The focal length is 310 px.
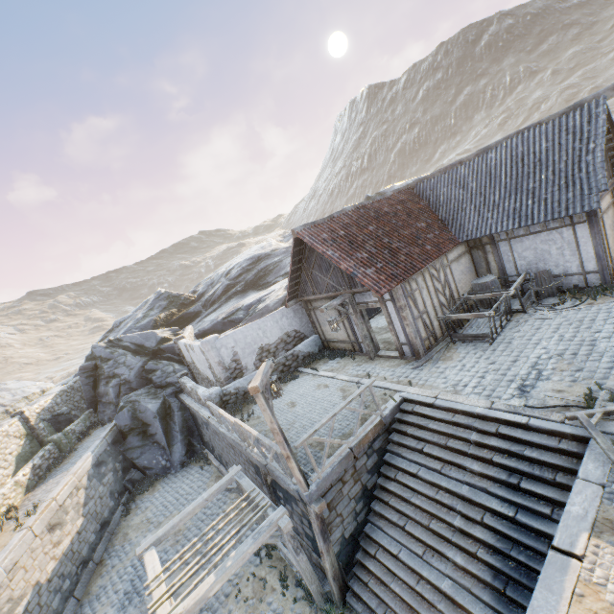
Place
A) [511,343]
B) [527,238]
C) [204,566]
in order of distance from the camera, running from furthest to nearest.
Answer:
1. [527,238]
2. [204,566]
3. [511,343]

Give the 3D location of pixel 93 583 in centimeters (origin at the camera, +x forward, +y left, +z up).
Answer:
(1186, 825, -1069)

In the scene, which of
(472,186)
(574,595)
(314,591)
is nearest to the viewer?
(574,595)

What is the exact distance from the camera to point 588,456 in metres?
5.51

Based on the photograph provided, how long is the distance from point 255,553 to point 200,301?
23.2 m

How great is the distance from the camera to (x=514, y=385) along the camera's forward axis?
7.93 meters

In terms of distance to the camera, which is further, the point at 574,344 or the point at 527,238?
the point at 527,238

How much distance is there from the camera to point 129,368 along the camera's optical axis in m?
19.5

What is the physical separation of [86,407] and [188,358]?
9.23m

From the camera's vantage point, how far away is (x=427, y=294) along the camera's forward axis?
37.4ft

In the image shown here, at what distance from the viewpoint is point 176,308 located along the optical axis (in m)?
28.2

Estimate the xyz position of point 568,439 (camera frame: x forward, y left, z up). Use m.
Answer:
(6.12, -5.21, -2.65)

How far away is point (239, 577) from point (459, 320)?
11.8 metres

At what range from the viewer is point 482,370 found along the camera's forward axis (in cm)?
902

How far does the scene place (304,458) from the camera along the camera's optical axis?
8570 millimetres

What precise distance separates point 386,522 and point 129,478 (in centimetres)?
1536

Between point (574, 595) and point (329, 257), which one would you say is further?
point (329, 257)

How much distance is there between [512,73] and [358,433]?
99519 millimetres

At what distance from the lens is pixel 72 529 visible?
1252 cm

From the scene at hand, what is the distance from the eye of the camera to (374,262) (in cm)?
1091

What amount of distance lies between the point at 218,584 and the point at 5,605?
845 centimetres

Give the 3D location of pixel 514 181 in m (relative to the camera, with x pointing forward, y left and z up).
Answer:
(11.35, -7.68, 4.63)

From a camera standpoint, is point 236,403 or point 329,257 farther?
point 236,403
